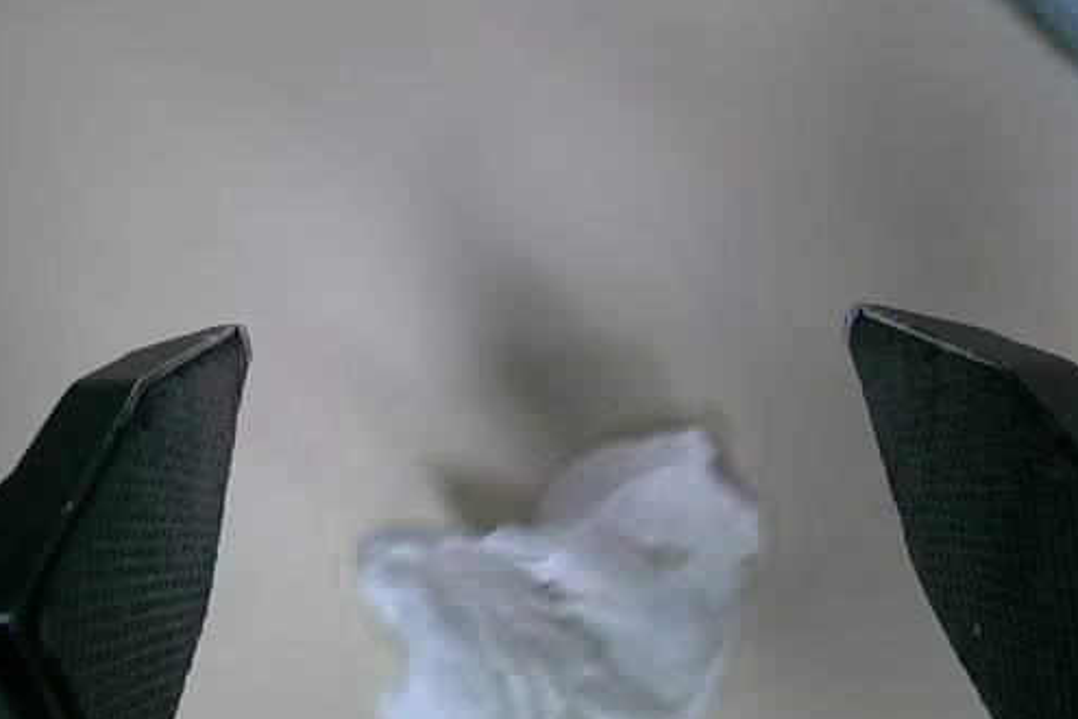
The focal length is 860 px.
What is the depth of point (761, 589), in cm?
14.9
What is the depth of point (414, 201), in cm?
17.5
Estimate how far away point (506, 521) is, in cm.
15.8
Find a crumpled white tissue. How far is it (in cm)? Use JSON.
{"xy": [569, 643], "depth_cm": 14.9}
